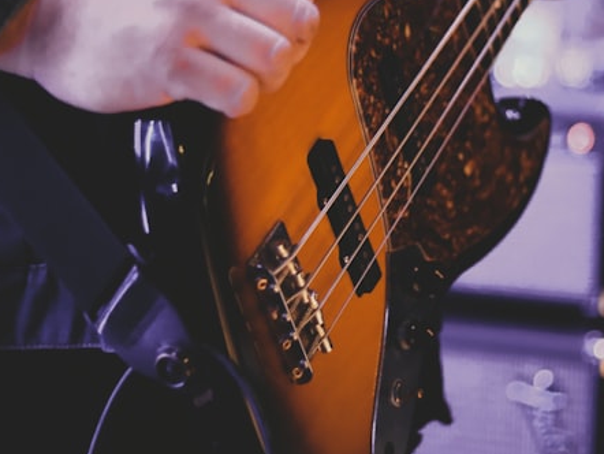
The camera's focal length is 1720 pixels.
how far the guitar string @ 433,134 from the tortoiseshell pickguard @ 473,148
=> 5.6 centimeters
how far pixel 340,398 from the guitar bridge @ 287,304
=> 7.5 centimeters
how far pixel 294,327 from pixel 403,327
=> 11.2 centimeters
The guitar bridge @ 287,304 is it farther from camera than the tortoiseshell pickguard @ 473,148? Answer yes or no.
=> no
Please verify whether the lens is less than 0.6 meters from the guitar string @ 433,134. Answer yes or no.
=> no
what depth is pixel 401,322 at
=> 96.8 centimeters
